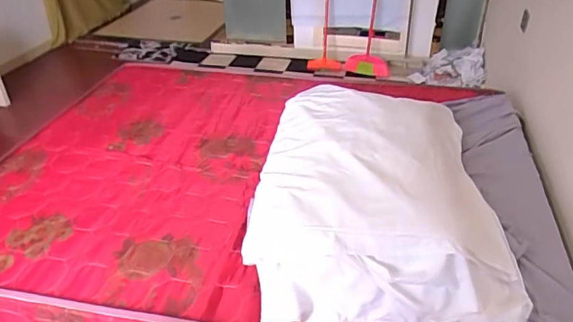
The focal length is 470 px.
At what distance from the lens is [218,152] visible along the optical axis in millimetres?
1794

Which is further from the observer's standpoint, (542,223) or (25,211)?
(25,211)

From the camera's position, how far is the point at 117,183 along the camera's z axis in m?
1.624

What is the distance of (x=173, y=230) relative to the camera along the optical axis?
146.2cm

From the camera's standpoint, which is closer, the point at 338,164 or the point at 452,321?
the point at 452,321

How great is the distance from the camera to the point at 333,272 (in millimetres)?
1133

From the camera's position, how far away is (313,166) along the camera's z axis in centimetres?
130.9

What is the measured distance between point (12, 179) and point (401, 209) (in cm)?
134.2

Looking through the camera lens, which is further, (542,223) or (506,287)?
(542,223)

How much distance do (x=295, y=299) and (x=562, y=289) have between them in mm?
686

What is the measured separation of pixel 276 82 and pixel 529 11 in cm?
123.3

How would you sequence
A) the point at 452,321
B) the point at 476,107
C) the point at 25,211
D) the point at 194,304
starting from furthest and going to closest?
the point at 476,107, the point at 25,211, the point at 194,304, the point at 452,321

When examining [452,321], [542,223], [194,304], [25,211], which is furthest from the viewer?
[25,211]

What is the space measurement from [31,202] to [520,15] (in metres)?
2.219

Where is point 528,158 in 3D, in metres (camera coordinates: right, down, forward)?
(0.856, -0.009, 1.630)

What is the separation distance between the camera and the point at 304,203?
1.222 m

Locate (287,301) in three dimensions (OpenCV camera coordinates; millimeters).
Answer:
(3, 351, 1172)

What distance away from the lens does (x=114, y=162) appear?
5.777 ft

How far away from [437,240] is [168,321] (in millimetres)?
677

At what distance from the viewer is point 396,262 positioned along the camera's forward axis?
1096mm

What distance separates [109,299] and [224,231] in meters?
0.365

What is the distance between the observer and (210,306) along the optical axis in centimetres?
119.5

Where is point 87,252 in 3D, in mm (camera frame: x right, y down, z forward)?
(-564, 261, 1343)
